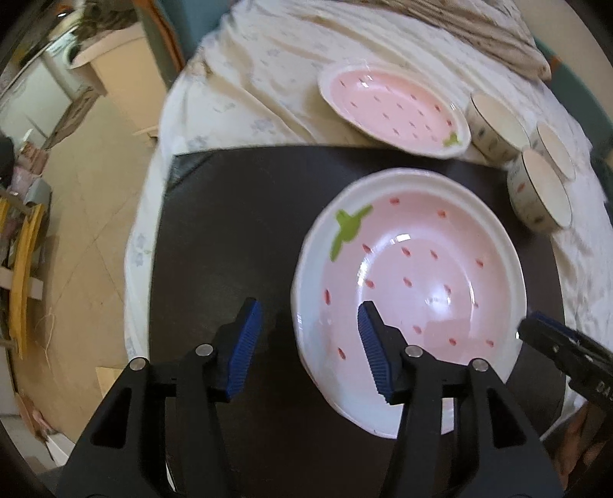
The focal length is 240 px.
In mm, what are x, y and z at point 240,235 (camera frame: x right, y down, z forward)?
(-55, -9, 186)

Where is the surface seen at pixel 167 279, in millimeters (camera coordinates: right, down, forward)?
(-117, 28, 170)

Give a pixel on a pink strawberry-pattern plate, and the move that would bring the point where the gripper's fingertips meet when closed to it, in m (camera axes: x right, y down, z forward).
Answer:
[414, 291], offset (0.084, 0.001, 0.040)

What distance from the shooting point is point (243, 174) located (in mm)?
205

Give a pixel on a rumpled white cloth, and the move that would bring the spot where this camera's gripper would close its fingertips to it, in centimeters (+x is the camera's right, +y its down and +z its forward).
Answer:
(249, 96), offset (-7.1, -21.6, 10.7)

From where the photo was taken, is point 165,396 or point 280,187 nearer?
point 165,396

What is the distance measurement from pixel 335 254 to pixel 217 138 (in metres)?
0.176

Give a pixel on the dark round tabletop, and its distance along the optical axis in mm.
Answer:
(245, 230), 187 mm

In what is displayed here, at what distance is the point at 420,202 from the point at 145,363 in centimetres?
20.6

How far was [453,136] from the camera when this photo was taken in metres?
0.230

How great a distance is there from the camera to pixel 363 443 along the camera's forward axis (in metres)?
0.136

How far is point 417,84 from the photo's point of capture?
26.7 cm

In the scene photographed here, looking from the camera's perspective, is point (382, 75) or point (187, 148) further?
point (382, 75)

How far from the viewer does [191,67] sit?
253 millimetres

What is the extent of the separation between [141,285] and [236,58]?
13.28 inches

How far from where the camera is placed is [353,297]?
0.516 feet

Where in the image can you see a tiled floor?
(77, 215)

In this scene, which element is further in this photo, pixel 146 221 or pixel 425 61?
pixel 425 61

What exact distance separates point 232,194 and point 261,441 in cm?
20.9

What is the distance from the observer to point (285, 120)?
0.229 meters

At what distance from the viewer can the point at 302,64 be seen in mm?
276

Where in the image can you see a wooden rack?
(23, 268)
